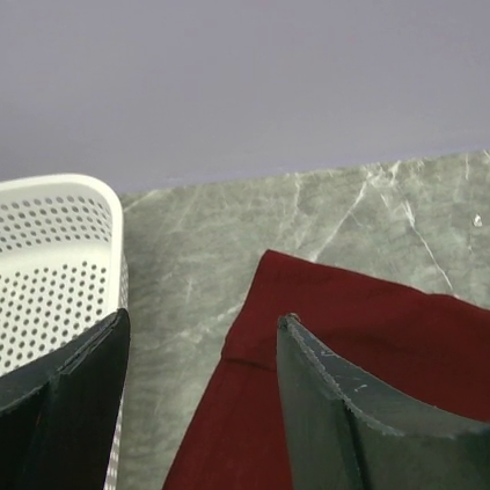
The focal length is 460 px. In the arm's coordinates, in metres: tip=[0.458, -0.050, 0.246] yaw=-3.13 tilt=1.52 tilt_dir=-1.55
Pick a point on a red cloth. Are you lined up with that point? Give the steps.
Red cloth: at (482, 364)
Spot straight below the gripper: (262, 478)
Error right in the image: about 0.171 m
Error up in the image: about 0.075 m
Image right, in the arm's axes = (cos(yaw), sin(yaw)) = (cos(-3.13), sin(-3.13)) = (-1.000, -0.012)
Image up, in the arm's axes = (-sin(yaw), cos(yaw)) = (0.012, -1.000)
Move = error right * image right + error up * image up = 0.171 * (-1.000, -0.012) + 0.075 * (0.012, -1.000) = (-0.170, -0.077) m
Target = tip + move = (0.458, -0.050) + (-0.170, -0.077) = (0.288, -0.127) m
Length of the move = sqrt((-0.170)^2 + (-0.077)^2) = 0.187 m
Lined up (within 0.02 m)? 0.187 >= 0.02, so no
